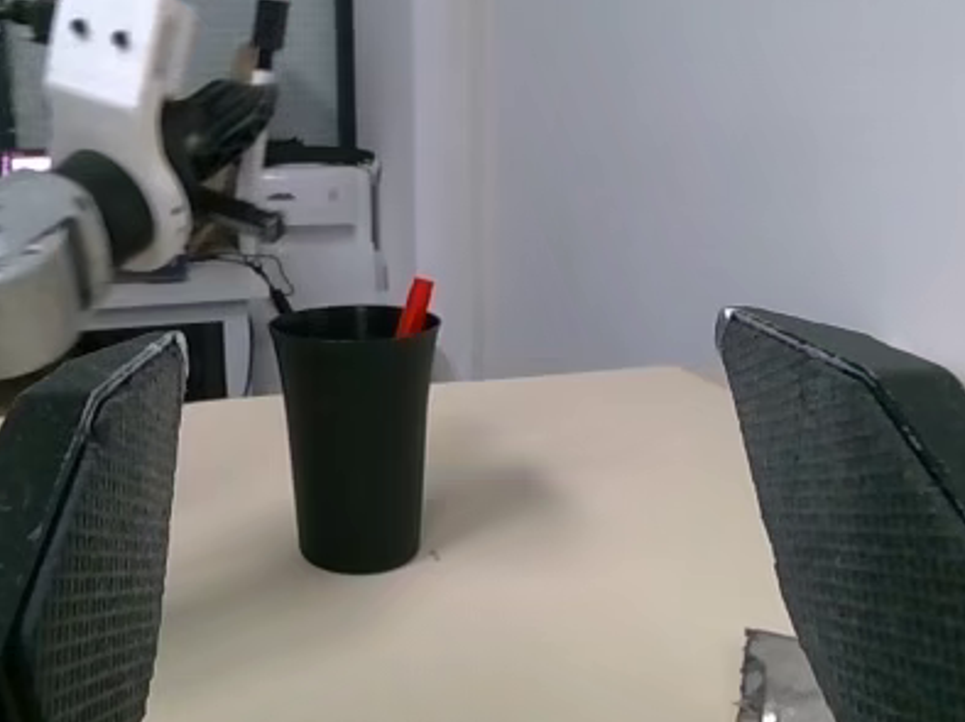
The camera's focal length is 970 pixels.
Tell me the width of the black cup near (375, 461) in the real world. Measure in mm. Number only.
62
How long is the black cup near (375, 461) please (mm)? Number only.
131
So how far away from us is the black cup near (375, 461) in this picture (mm)? Number only.
437
